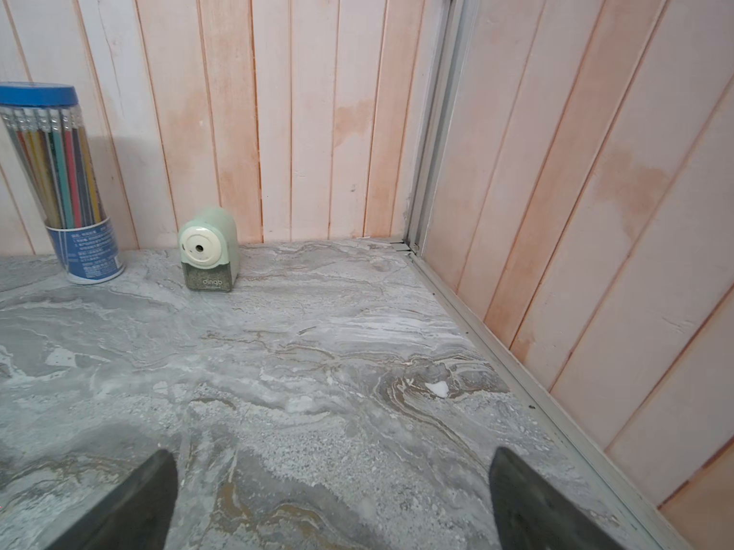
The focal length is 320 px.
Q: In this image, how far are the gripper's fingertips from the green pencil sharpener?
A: 32.8 cm
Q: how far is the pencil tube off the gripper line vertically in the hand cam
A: 2.8 cm up
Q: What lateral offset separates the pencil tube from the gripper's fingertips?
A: 30.6 cm to the left
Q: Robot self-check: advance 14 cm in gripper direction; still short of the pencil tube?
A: Yes
